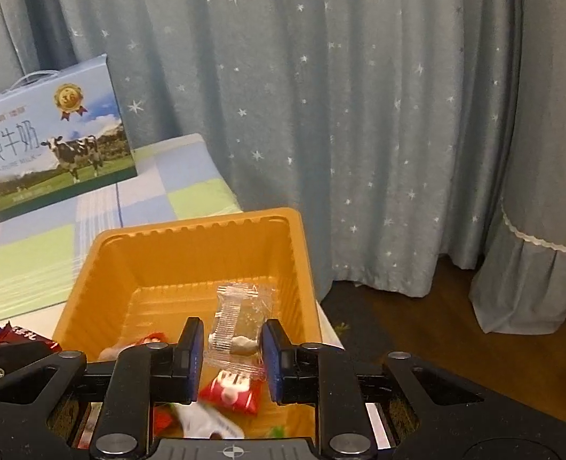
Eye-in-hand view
### Which one is closer up, the surface at (453, 122) or the surface at (47, 103)?
surface at (47, 103)

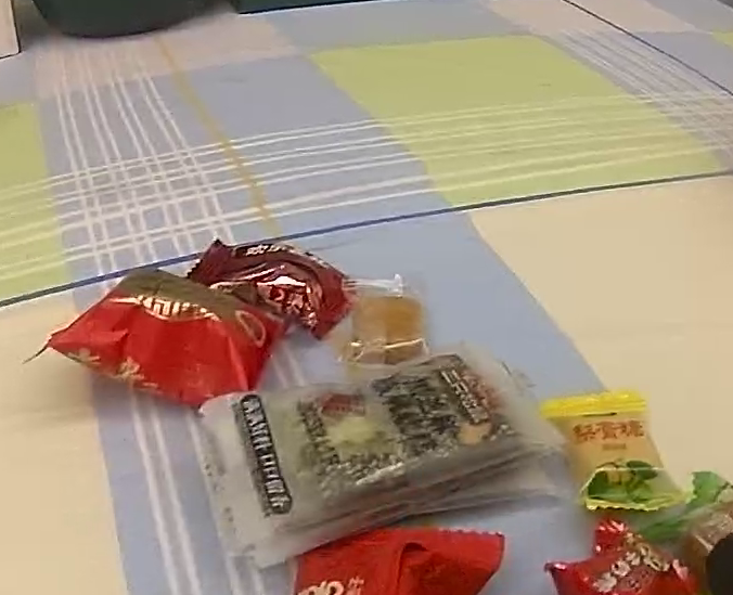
### Which one is closer up, the surface at (207, 359) or the surface at (131, 215)?
surface at (207, 359)

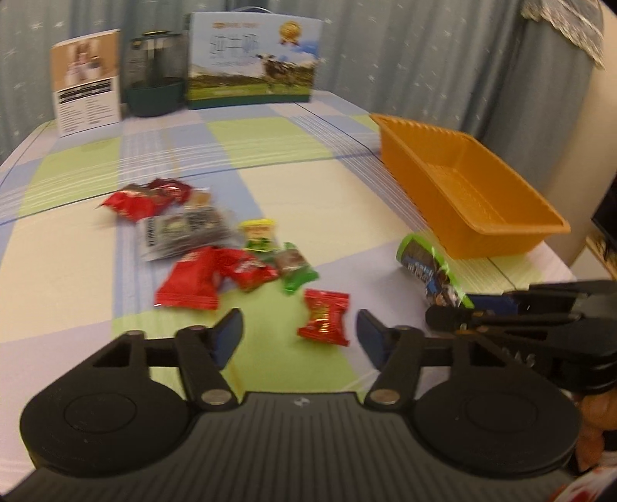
### Which one is closer up, the surface at (500, 197) or the surface at (411, 279)?
surface at (411, 279)

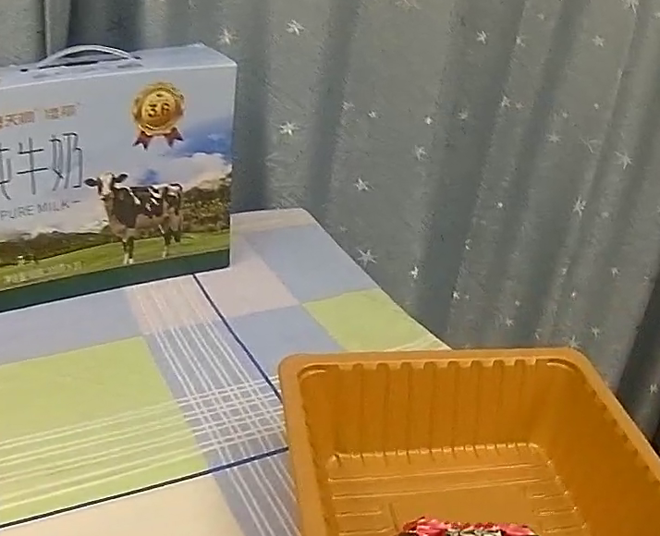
### Which one is closer up, the surface at (446, 64) or the surface at (504, 188)?
surface at (446, 64)

